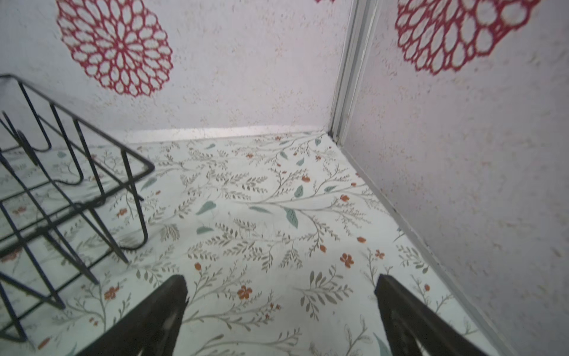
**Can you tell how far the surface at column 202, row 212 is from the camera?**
29.3 centimetres

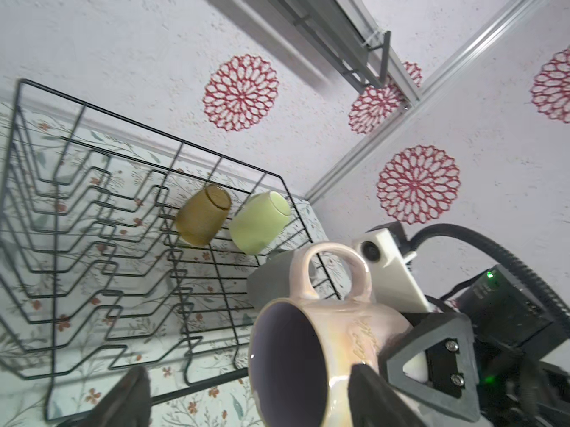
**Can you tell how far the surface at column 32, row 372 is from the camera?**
24.3 centimetres

